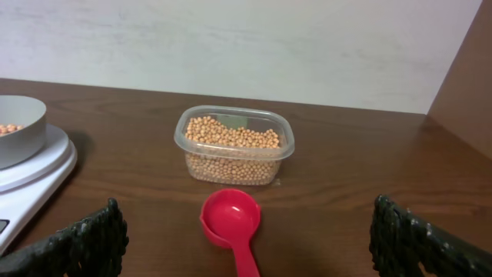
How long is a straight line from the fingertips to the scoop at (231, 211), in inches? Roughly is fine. 8
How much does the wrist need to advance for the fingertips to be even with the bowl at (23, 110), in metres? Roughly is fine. 0.24
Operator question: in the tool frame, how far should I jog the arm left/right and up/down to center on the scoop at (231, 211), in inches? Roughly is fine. 1 to the left and 5 down
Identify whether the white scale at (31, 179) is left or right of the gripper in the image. left
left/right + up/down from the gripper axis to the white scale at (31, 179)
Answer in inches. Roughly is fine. 10 to the left and 4 down
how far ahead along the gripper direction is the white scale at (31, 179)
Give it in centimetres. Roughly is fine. 16
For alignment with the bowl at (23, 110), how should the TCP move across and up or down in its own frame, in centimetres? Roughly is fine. 29 to the left and 3 down
